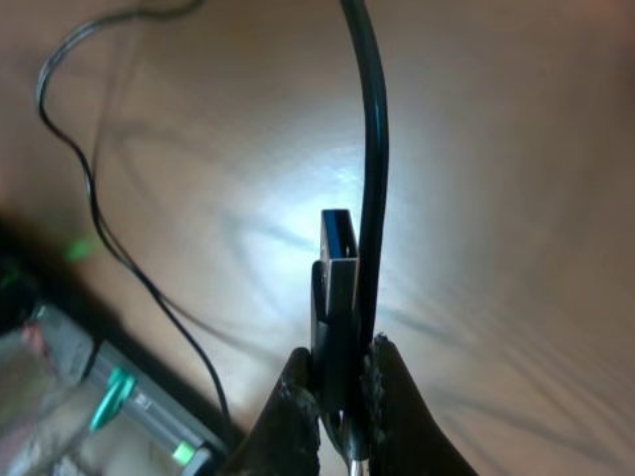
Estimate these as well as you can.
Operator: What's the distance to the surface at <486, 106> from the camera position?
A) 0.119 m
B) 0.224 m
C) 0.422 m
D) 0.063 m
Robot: B) 0.224 m
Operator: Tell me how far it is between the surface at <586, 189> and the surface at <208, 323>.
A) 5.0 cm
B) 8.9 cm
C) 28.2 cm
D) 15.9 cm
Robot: C) 28.2 cm
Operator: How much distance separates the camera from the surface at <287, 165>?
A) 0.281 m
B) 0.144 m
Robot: A) 0.281 m
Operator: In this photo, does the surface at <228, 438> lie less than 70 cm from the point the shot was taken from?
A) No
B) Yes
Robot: B) Yes
